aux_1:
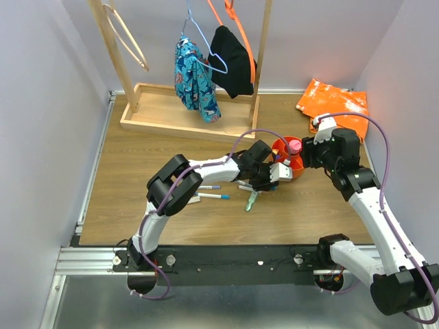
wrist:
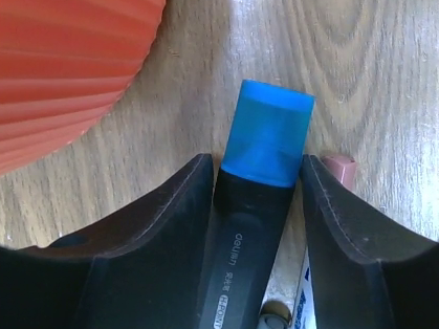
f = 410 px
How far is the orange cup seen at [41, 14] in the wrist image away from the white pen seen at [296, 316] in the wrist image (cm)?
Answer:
Roughly 13.6cm
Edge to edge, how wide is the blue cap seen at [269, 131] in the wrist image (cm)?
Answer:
Roughly 2.6cm
